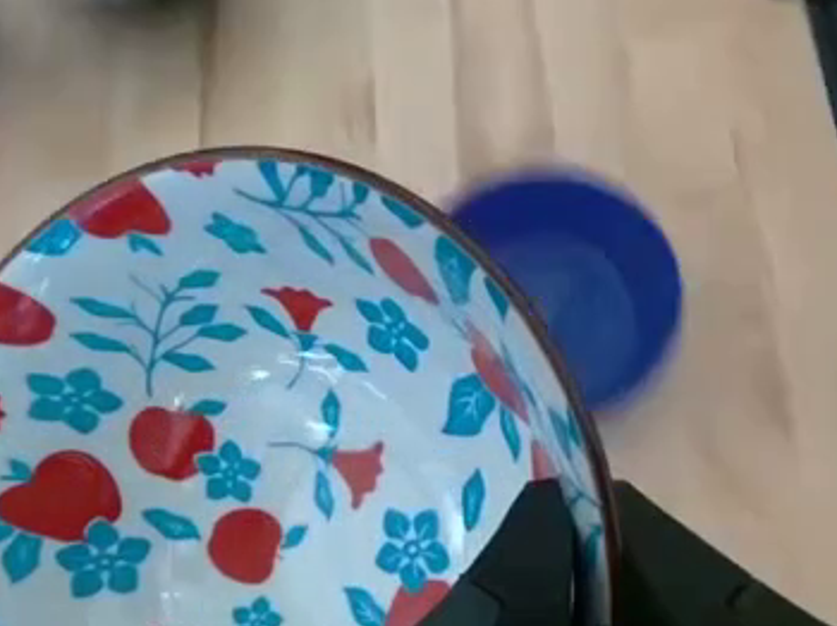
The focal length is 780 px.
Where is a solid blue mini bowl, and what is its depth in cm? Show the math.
Location: (582, 249)
Opposite edges: (520, 174), (657, 361)
Size in the image = sqrt((657 - 520)**2 + (361 - 174)**2) = 232 px
Actual size ~ 10.6 cm
Distance from the camera = focal length * actual size / size in the image = 780 * 10.6 / 232 = 35.6 cm
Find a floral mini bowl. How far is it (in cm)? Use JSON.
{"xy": [247, 409], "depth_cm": 14.2}
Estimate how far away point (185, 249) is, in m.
0.124
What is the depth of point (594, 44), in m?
0.424
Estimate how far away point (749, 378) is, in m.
0.372
